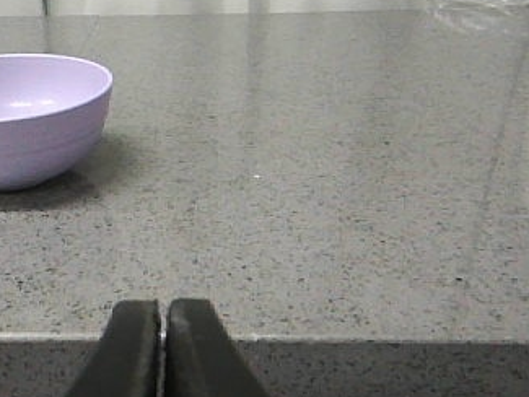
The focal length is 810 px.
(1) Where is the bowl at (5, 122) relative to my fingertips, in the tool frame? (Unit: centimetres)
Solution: left by 7.9, down by 6.1, forward by 29.6
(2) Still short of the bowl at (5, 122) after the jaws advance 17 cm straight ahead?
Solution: yes
